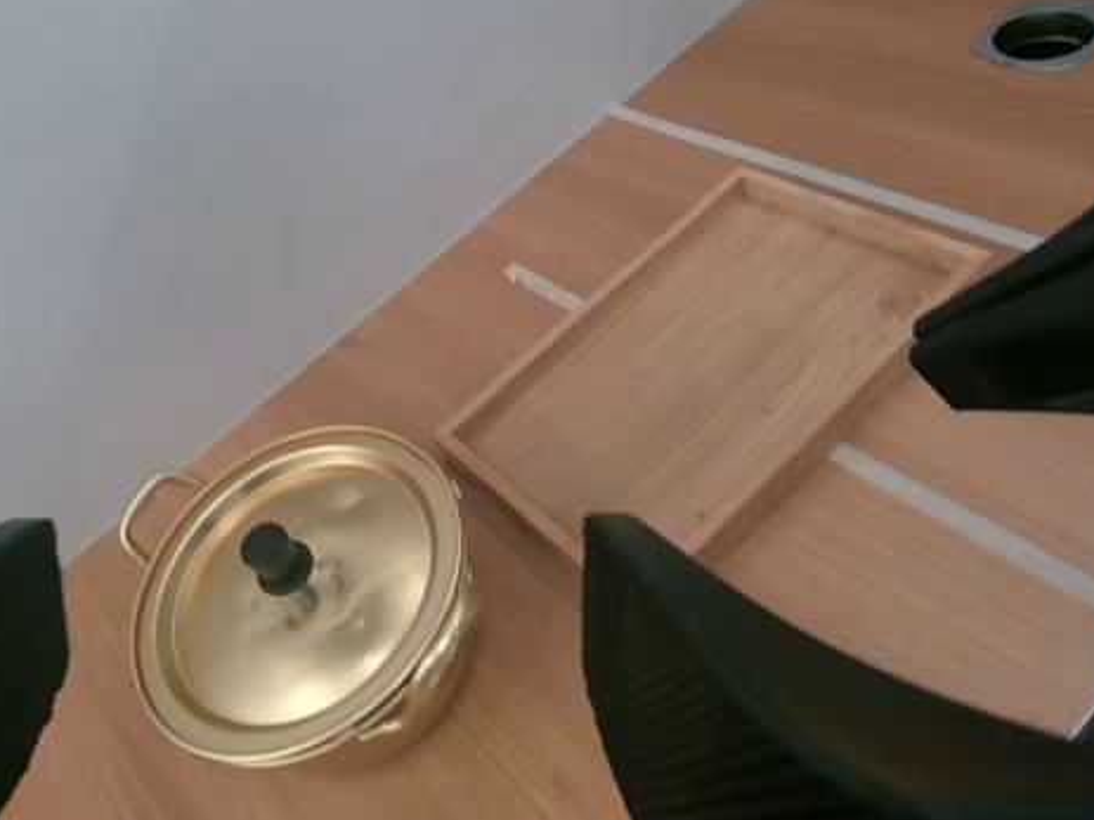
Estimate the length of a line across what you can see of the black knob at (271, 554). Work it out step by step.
Actual size ~ 3.3 cm
Edges: (249, 532), (301, 584)
Size in pixels = sqrt((301 - 249)**2 + (584 - 532)**2) = 74 px
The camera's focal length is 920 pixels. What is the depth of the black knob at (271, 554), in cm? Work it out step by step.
Depth = focal length * actual size / size in pixels = 920 * 3.3 / 74 = 41.0 cm
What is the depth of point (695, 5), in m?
0.716
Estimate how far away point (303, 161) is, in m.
0.573
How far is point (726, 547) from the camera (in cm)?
42.8
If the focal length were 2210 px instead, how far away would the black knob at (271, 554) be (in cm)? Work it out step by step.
Depth = focal length * actual size / size in pixels = 2210 * 3.3 / 74 = 98.6 cm
